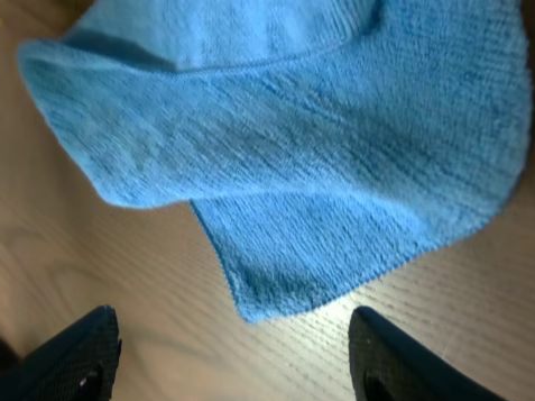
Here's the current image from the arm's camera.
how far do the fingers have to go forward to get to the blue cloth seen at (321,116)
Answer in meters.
0.080
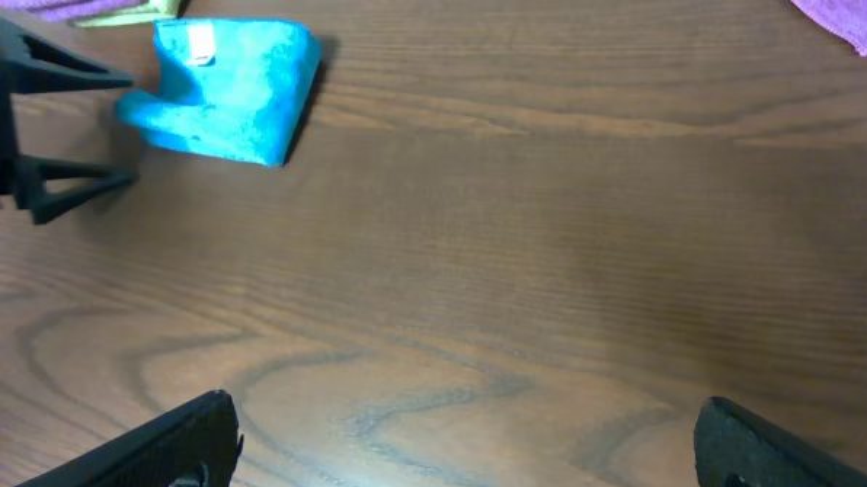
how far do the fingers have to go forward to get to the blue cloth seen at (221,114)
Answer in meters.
0.310
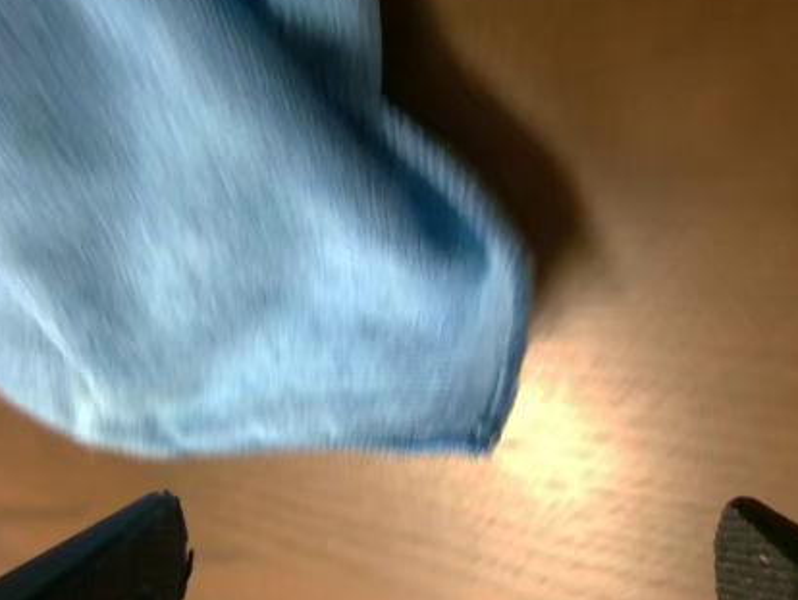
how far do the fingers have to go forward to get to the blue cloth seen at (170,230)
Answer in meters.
0.082
